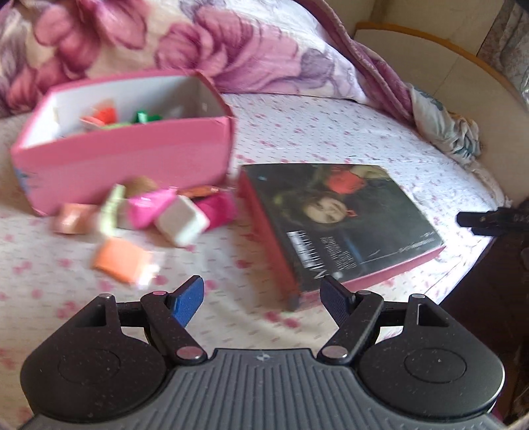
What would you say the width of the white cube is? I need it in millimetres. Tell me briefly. 49 millimeters, roughly.
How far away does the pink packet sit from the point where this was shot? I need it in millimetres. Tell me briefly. About 253 millimeters.
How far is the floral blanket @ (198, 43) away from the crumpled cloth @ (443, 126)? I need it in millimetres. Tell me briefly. 877 millimeters or so.
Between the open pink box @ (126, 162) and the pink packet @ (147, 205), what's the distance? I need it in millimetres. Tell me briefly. About 59 millimeters apart.
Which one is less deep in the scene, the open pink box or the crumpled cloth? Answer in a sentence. The open pink box is nearer the lens.
